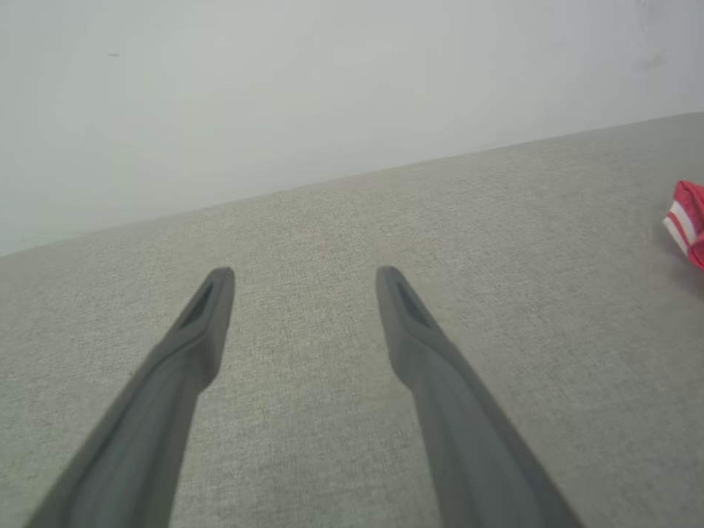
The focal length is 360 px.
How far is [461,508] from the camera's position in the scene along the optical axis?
0.058 meters

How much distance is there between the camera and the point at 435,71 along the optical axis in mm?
550

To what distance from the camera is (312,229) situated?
0.308 m

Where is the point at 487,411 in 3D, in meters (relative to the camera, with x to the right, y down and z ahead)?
(0.024, 0.026, 0.066)

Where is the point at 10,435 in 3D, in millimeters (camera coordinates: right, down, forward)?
(-185, 94, 174)

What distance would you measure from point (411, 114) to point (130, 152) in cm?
43.8

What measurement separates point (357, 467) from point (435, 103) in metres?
0.559

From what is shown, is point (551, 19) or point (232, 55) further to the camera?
point (551, 19)

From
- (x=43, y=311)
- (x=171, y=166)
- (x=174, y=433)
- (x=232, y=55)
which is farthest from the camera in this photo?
(x=171, y=166)

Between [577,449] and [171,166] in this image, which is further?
[171,166]

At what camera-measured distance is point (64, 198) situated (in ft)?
1.690

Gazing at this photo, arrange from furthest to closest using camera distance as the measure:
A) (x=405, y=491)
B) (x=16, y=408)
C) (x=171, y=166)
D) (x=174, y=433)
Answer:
(x=171, y=166) > (x=16, y=408) > (x=405, y=491) > (x=174, y=433)

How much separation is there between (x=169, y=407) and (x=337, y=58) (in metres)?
0.543

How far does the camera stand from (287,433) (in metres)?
0.167

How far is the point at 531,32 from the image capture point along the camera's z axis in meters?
0.552

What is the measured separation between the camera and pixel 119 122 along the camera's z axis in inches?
18.80

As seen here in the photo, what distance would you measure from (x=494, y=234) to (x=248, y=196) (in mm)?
426

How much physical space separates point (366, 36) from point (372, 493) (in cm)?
54.4

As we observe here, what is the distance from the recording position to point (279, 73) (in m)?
0.495

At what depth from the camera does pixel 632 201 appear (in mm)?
289

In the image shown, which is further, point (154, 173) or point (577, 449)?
point (154, 173)

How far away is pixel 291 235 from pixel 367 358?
0.476 ft

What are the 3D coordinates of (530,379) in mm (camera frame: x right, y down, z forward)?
(85, 55, 180)
